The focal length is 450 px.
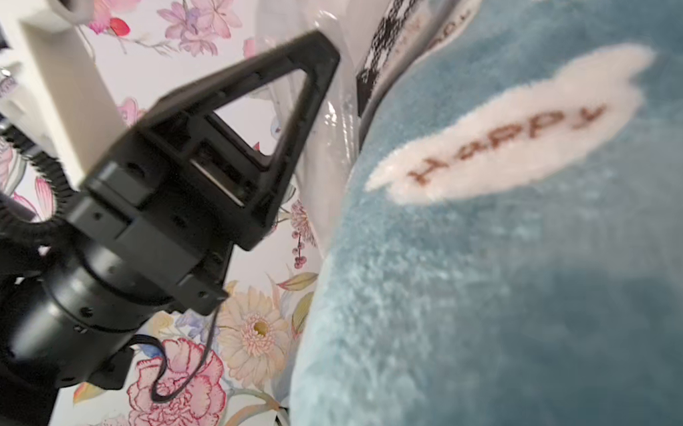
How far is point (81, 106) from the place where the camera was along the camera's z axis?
183mm

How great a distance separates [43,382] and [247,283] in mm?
436

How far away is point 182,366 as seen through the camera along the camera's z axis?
627 mm

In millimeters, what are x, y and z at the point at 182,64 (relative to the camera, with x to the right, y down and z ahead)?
(-204, -178, 592)

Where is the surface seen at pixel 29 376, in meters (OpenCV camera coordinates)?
(-0.145, 0.071, 0.212)

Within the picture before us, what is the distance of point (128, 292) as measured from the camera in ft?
0.640

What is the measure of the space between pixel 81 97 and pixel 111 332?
0.095 m

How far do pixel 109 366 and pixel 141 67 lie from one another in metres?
0.442

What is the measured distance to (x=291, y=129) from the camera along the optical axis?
0.192 m

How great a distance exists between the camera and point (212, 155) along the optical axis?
0.186 metres

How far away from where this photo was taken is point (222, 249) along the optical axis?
19.3 cm

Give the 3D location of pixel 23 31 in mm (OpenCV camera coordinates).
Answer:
(-111, -59, 163)

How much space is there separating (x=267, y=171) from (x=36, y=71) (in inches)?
3.48

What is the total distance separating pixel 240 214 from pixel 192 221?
0.020 m

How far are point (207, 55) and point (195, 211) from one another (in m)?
0.475

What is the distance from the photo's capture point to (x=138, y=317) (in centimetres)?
20.3

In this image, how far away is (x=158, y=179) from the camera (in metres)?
0.170

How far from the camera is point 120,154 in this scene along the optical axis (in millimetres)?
162
